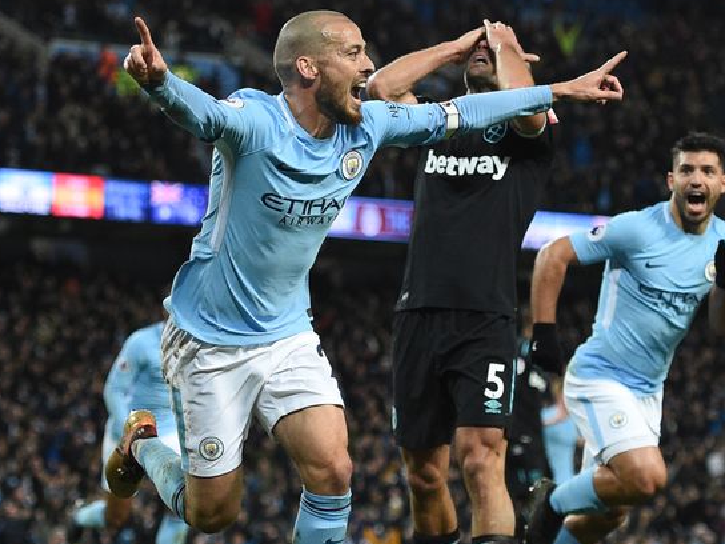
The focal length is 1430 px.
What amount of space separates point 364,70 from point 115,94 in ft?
65.9

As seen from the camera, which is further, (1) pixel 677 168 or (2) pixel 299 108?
(1) pixel 677 168

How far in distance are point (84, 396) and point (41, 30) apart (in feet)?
32.0

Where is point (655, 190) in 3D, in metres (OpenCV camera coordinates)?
(5.73, -1.61, 27.92)

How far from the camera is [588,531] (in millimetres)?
8023

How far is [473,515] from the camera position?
6905 mm

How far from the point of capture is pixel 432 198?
24.1ft

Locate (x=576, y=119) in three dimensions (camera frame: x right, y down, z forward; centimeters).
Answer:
(442, -316, 2954)

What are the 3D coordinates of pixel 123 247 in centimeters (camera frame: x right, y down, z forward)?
(-475, -49, 2863)

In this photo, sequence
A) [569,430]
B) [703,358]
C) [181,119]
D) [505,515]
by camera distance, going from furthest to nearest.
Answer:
[703,358]
[569,430]
[505,515]
[181,119]

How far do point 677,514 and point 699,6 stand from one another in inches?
738

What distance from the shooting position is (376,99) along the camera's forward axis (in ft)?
24.4

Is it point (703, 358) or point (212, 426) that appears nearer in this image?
point (212, 426)

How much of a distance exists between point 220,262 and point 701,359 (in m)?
23.4

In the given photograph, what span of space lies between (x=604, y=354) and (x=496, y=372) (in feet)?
4.73

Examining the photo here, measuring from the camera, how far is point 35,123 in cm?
2427

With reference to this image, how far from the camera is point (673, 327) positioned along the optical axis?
26.5 feet

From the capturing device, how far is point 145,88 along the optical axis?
5.33 metres

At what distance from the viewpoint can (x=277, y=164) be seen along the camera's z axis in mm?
5976

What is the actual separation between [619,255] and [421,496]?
6.40 ft

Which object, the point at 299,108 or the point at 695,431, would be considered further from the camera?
the point at 695,431

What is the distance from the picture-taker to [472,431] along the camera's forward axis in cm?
686

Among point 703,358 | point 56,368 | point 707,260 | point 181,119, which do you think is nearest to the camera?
point 181,119
